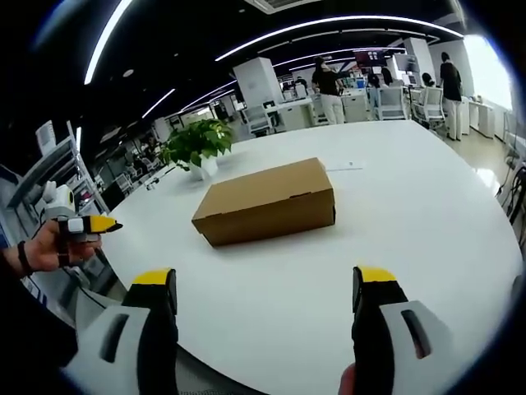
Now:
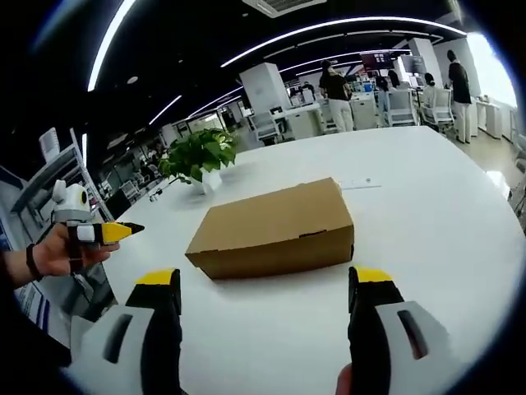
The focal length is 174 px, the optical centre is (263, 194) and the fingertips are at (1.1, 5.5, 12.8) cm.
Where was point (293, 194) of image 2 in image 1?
[285, 170]
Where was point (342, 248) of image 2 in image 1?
[325, 211]
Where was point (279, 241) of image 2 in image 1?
[273, 202]
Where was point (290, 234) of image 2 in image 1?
[282, 197]
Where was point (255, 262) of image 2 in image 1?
[252, 223]
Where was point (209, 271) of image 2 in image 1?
[211, 237]
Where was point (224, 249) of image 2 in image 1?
[227, 212]
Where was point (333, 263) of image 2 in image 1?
[318, 227]
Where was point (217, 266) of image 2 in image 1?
[218, 230]
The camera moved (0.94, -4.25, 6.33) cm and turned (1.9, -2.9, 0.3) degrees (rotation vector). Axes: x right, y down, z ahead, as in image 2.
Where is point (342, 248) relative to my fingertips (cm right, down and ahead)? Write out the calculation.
In image 1: (325, 211)
Lens distortion: too large to triangulate
Estimated depth ≈ 23.9 cm
Right of the camera ≈ 12.1 cm
Down from the camera ≈ 8.2 cm
From the fingertips = (right, down, depth) - fingertips = (12.1, 8.2, 23.9) - (1.1, 5.5, 12.8) = (11.0, 2.7, 11.1) cm
Between the fingers? no
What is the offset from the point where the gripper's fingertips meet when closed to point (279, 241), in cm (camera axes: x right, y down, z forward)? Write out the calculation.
In image 1: (273, 202)
Lens distortion: small
Without the rotation = (273, 202) rotated by (-1.9, 2.9, -0.3) degrees = (282, 208)
Disparity in y = 208 - 241 = -33 px
Pixels from centre = 208 - 194 = 14 px
Depth = (focal length * move down - pixels from centre * move ahead) / disparity = (174 * (-4.25) - 14 * 6.33) / (-33) = (-739.5 - 88.62) / (-33) = -828.12 / (-33) = 25.1 cm
Right of the camera ≈ 2.4 cm
Down from the camera ≈ 7.0 cm
From the fingertips = (right, down, depth) - fingertips = (2.4, 7.0, 25.1) - (1.1, 5.5, 12.8) = (1.3, 1.5, 12.3) cm
Between the fingers? no
